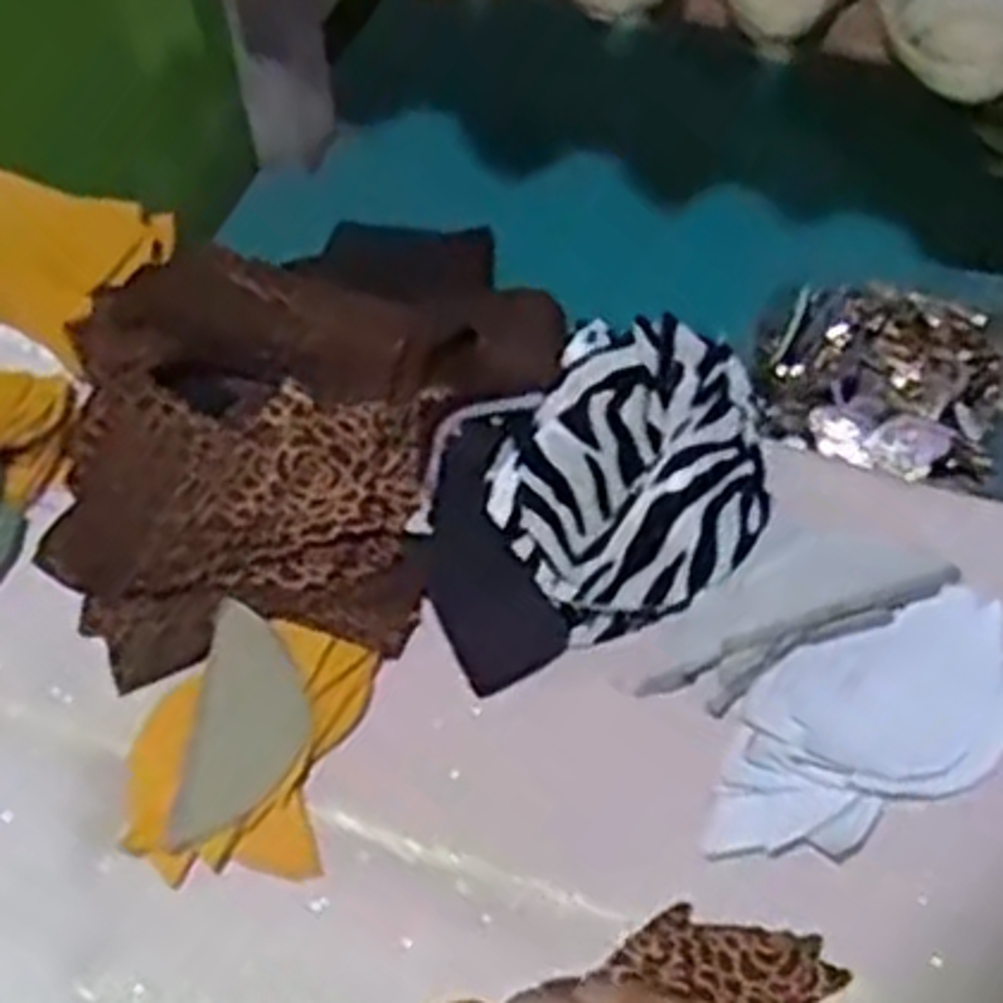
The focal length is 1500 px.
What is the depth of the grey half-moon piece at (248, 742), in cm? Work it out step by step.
Endpoints: (239, 601), (182, 853)
Actual size ≈ 10.3 cm
Apparent size = √((239 - 182)² + (853 - 601)²) = 258 px
Depth = focal length · actual size / apparent size = 1500 · 10.3 / 258 = 59.9 cm
